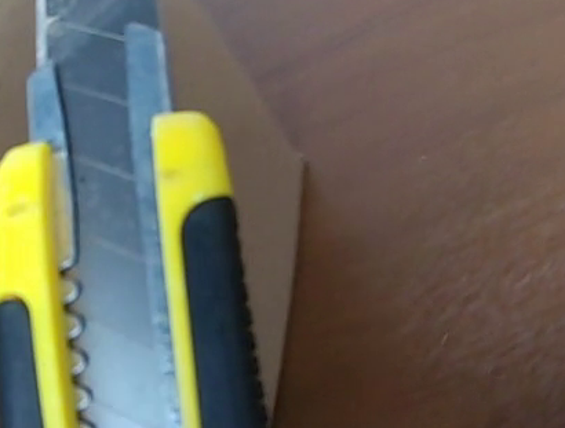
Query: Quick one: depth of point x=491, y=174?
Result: around 0.212 metres
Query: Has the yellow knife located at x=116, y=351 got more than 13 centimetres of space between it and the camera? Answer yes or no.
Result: no
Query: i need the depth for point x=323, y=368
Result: around 0.201 metres
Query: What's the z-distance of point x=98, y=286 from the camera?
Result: around 0.063 metres
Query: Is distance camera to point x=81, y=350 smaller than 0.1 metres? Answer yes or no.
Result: yes
